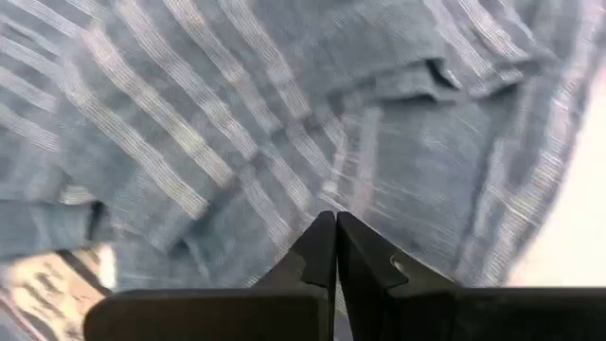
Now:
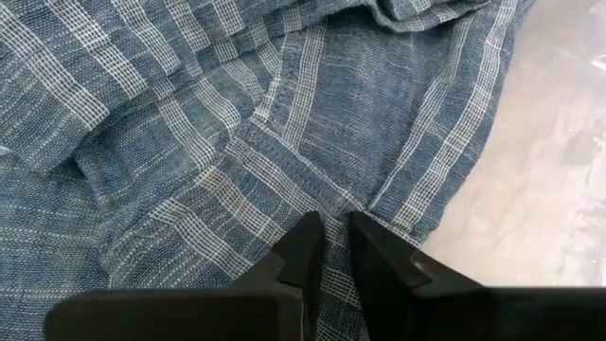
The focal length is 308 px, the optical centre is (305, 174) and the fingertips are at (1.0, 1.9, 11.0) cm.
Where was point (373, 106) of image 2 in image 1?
[438, 173]
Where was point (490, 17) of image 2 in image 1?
[558, 78]
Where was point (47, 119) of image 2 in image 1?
[165, 212]
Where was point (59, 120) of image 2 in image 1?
[173, 213]
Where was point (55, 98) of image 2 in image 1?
[170, 197]
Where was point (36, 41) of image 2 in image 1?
[157, 156]
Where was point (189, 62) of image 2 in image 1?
[265, 145]
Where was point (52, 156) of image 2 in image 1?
[169, 238]
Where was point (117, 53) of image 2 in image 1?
[210, 152]
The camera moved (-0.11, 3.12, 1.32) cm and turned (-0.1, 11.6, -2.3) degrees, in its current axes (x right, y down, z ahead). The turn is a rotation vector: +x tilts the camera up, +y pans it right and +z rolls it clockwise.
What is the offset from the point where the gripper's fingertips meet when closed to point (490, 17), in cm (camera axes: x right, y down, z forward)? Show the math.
Match in image 1: (558, 78)
Lens distortion: small
Corrected for the turn = (558, 78) rotated by (0.1, -11.6, 2.3) degrees = (470, 97)
Shift in y = 97 - 17 = 80 px
Pixels from centre = 97 - 174 = -77 px
Depth = (focal length × move down - pixels from centre × move ahead) / shift = (308 × 3.12 - (-77) × 1.32) / 80 = (960.96 - (-101.64)) / 80 = 1062.6 / 80 = 13.3 cm
Right of the camera ≈ 8.2 cm
Down from the camera ≈ -7.0 cm
From the fingertips = (right, down, depth) - fingertips = (8.2, -7.0, 13.3) - (1.0, 1.9, 11.0) = (7.2, -8.9, 2.3) cm
Between the fingers? no
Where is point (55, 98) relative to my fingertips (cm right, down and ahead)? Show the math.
Match in image 1: (170, 197)
Lens distortion: small
Corrected for the turn = (170, 197) rotated by (0.1, -11.6, 2.3) degrees = (86, 192)
Shift in y = 192 - 98 = 94 px
Pixels from centre = 192 - 174 = 18 px
Depth = (focal length × move down - pixels from centre × move ahead) / shift = (308 × 3.12 - 18 × 1.32) / 94 = (960.96 - 23.76) / 94 = 937.2 / 94 = 10.0 cm
Right of the camera = (x - centre x) × depth / focal length = (55 - 305) × 10.0 / 308 = -8.1 cm
Down from the camera = (y - centre y) × depth / focal length = (98 - 174) × 10.0 / 308 = -2.5 cm
From the fingertips = (right, down, depth) - fingertips = (-8.1, -2.5, 10.0) - (1.0, 1.9, 11.0) = (-9.1, -4.4, -1.0) cm
Between the fingers? no
